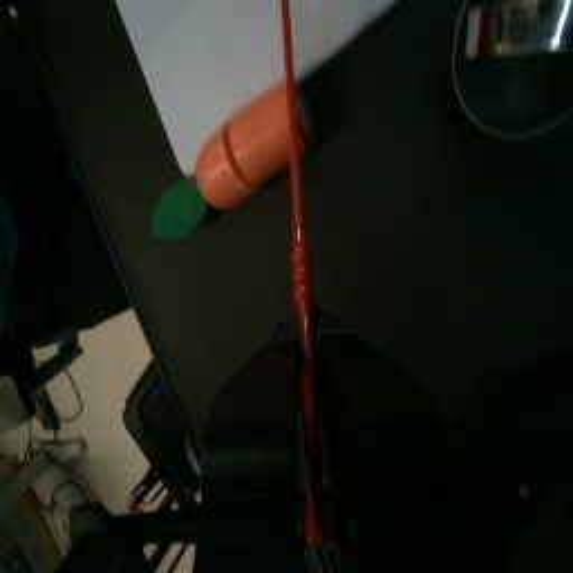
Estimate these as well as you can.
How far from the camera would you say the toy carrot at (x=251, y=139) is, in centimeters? 19.7
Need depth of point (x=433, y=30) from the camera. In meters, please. 0.175
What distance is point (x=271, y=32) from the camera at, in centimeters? 20.9
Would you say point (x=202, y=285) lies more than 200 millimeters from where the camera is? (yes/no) Yes
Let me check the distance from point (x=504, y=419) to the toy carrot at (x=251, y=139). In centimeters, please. 19.4
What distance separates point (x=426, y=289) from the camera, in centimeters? 21.2
